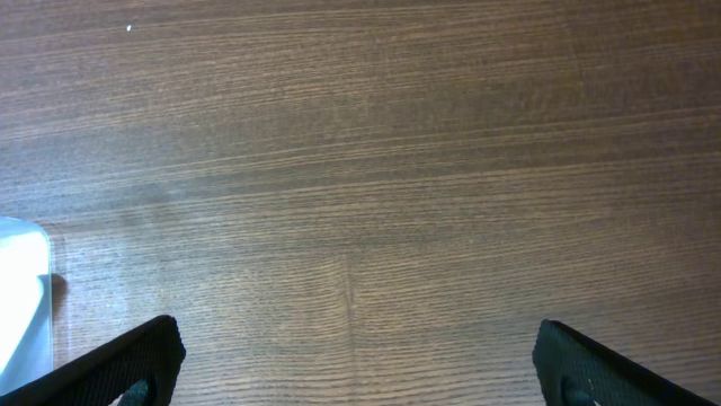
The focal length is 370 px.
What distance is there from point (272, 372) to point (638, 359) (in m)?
0.21

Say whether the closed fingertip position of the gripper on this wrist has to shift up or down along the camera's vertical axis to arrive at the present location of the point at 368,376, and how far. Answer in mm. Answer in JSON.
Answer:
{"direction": "down", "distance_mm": 67}

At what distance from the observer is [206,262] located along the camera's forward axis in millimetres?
228

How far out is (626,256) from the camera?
0.22 meters

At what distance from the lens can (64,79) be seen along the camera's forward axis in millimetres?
253

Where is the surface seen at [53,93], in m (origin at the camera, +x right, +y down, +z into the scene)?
(-0.211, -0.076, 0.252)

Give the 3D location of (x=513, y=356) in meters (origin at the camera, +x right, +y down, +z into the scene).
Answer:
(0.091, 0.091, 0.213)

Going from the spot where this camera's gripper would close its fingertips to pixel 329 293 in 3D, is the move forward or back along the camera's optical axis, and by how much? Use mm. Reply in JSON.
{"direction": "forward", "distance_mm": 128}

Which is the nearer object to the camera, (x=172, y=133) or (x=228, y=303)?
(x=228, y=303)

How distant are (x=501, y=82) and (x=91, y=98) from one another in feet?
0.92

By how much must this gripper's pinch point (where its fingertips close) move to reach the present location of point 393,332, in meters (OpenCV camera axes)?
(0.022, 0.043, 0.122)

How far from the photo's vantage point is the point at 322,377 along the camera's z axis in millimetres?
214

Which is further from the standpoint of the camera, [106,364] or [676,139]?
[676,139]

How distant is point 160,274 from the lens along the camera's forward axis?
227 millimetres

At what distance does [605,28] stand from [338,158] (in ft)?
0.67

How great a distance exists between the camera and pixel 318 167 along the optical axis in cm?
23.7

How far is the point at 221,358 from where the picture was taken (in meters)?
0.22

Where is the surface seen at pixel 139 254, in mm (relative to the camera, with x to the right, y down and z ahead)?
(-138, 33, 230)

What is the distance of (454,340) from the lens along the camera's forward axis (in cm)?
21.5

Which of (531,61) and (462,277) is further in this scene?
(531,61)

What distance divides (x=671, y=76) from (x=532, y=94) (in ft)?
0.31

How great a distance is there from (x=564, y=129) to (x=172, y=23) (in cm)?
28.0

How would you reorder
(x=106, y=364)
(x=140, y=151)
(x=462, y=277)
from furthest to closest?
(x=140, y=151), (x=462, y=277), (x=106, y=364)

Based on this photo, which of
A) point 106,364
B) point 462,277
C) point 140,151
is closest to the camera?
point 106,364

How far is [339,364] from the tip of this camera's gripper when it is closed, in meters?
0.14

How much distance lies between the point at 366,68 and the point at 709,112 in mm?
225

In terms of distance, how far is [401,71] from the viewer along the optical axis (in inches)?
9.73
